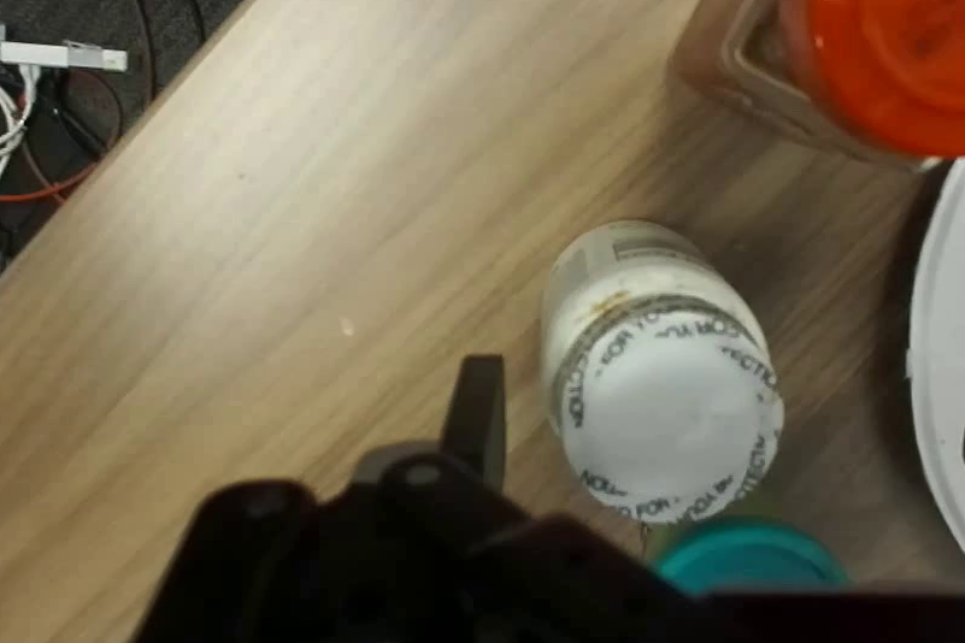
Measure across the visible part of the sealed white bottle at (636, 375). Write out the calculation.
Physical size ≈ 4.1 cm
Opposite edges: (546, 398), (768, 343)
Size in pixels = √((768 - 546)² + (398 - 343)²) = 229 px
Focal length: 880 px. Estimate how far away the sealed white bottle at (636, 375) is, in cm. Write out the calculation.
Depth = focal length · physical size / size in pixels = 880 · 4.1 / 229 = 15.8 cm
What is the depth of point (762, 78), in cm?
14.4
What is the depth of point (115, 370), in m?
0.238
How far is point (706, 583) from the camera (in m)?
0.194
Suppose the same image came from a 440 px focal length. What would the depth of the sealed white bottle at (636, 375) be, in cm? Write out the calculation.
Depth = focal length · physical size / size in pixels = 440 · 4.1 / 229 = 7.9 cm
